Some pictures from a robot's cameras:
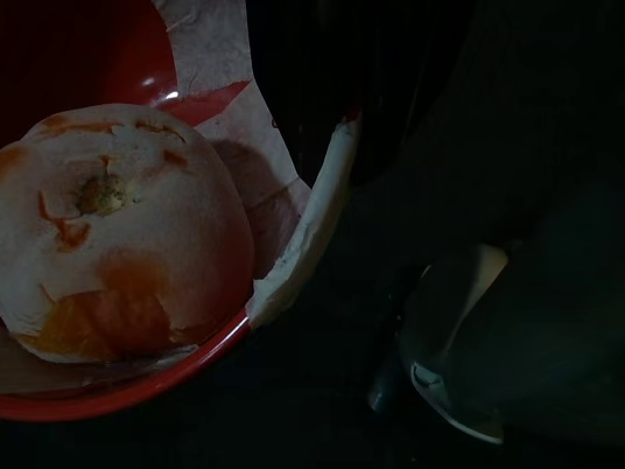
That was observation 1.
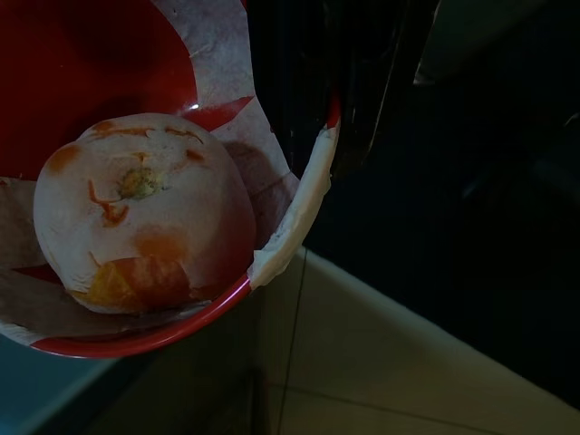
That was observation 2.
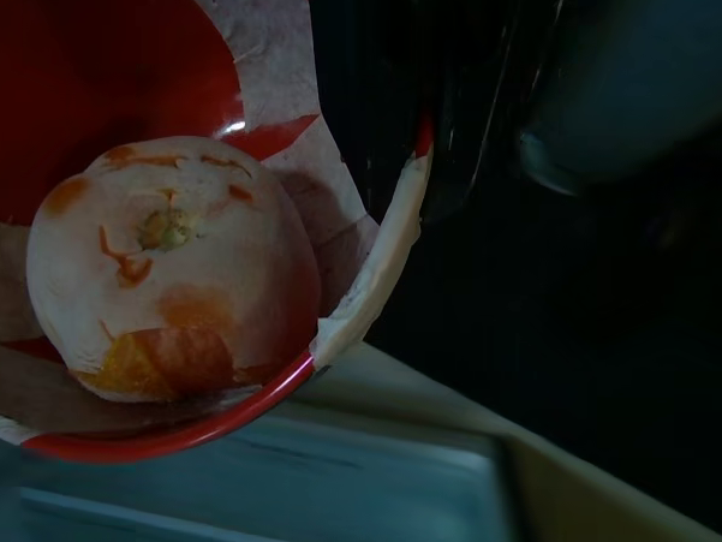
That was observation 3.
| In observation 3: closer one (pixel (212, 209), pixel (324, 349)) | pixel (324, 349) |
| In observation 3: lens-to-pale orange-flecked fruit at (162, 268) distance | 9.4 cm |
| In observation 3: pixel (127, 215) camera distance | 10.0 cm |
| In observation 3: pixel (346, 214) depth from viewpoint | 12.2 cm |
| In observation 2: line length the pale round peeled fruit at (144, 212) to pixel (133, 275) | 1.6 cm |
